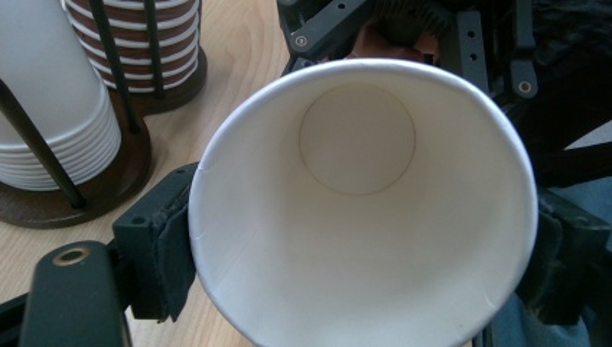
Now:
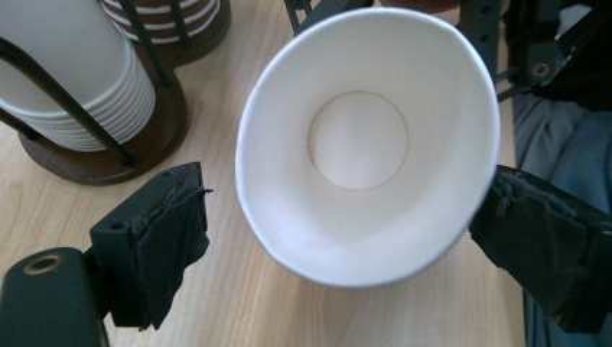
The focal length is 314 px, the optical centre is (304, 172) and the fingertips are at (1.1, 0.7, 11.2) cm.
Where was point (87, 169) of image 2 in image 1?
[28, 210]
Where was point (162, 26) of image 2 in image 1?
[140, 76]
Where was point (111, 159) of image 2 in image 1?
[60, 201]
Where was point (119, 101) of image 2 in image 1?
[84, 141]
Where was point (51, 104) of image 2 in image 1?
[11, 136]
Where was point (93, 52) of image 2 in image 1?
[68, 90]
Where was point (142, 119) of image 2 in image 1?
[103, 161]
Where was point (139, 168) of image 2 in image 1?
[91, 212]
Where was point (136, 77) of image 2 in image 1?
[106, 120]
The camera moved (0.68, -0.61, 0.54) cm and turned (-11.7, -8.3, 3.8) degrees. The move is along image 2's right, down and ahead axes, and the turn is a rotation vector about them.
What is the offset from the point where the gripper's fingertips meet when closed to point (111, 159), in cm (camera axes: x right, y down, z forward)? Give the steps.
Match in image 1: (60, 201)
Lens distortion: small
With the camera's turn undone = (60, 201) rotated by (11.7, 8.3, -3.8) degrees = (127, 150)
Shift in x = 127 - 111 = 16 px
Pixels from centre = 127 - 304 = -177 px
Depth = (focal length × move right - pixels from centre × move ahead) / shift = (314 × 0.68 - (-177) × 0.54) / 16 = (213.52 - (-95.58)) / 16 = 309.1 / 16 = 19.3 cm
Right of the camera = (x - centre x) × depth / focal length = (111 - 304) × 19.3 / 314 = -11.9 cm
Down from the camera = (y - centre y) × depth / focal length = (159 - 172) × 19.3 / 314 = -0.8 cm
From the fingertips = (right, down, depth) - fingertips = (-11.9, -0.8, 19.3) - (1.1, 0.7, 11.2) = (-13.0, -1.5, 8.1) cm
If I closed now, would that point be between the fingertips? no
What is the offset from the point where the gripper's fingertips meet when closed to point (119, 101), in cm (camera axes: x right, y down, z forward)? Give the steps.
Match in image 1: (84, 141)
Lens distortion: small
With the camera's turn undone = (84, 141) rotated by (11.7, 8.3, -3.8) degrees = (136, 92)
Shift in x = 136 - 119 = 17 px
Pixels from centre = 136 - 304 = -168 px
Depth = (focal length × move right - pixels from centre × move ahead) / shift = (314 × 0.68 - (-168) × 0.54) / 17 = (213.52 - (-90.72)) / 17 = 304.24 / 17 = 17.9 cm
Right of the camera ≈ -10.7 cm
Down from the camera ≈ -4.1 cm
From the fingertips = (right, down, depth) - fingertips = (-10.7, -4.1, 17.9) - (1.1, 0.7, 11.2) = (-11.8, -4.8, 6.7) cm
If I closed now, would that point be between the fingertips? no
